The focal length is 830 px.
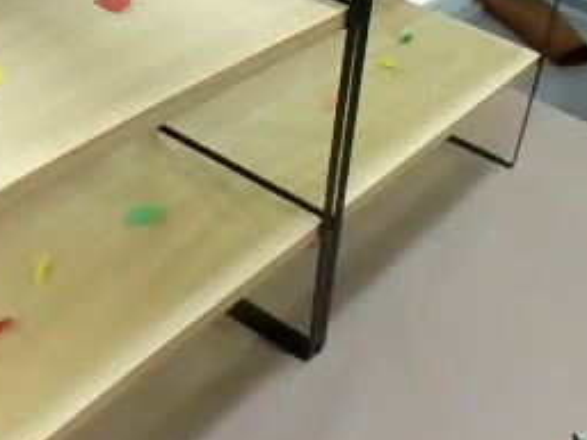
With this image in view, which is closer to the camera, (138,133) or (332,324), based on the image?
(138,133)

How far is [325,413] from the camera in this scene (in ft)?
2.263

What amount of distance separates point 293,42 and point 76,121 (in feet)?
0.504

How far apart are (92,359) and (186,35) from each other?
210 mm

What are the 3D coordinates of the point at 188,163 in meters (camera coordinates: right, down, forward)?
(-0.087, -0.048, 0.681)

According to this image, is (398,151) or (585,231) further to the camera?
(585,231)

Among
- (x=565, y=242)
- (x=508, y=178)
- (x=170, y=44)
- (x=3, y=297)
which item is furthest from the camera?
(x=508, y=178)

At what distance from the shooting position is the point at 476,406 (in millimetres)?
705

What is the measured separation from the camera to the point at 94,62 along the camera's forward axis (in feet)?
1.436

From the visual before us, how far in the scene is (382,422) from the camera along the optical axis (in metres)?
0.685

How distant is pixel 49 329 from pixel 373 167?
0.307 m

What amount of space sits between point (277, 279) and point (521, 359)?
0.820 feet

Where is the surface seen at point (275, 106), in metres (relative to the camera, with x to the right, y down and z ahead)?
(-0.017, -0.106, 0.761)

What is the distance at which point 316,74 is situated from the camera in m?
0.819

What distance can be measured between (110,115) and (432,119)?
1.404 feet

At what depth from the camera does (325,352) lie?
0.745 metres

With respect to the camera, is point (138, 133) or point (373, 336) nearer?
point (138, 133)

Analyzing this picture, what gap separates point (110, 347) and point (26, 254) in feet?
0.371

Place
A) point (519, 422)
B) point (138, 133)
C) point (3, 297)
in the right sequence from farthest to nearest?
point (519, 422)
point (3, 297)
point (138, 133)

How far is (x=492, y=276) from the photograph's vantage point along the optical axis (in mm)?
839

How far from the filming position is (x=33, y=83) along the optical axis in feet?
1.367

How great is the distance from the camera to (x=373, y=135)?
73.8 cm

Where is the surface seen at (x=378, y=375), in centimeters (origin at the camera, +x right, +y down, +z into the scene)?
(7.5, 13.8, 72.7)
